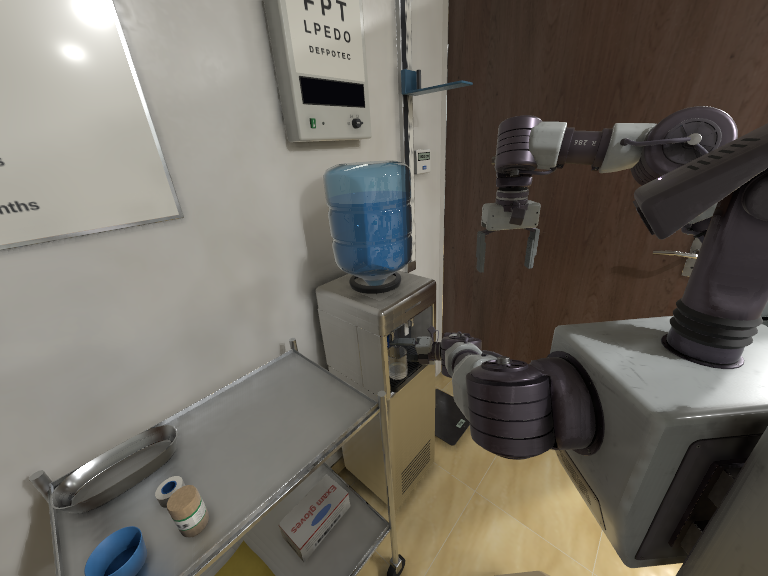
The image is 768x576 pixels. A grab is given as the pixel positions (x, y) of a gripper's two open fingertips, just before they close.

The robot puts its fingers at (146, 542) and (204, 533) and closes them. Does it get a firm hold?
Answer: No

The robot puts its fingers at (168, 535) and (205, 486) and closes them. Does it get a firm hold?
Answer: Yes

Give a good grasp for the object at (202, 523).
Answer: [[166, 526], [207, 494]]

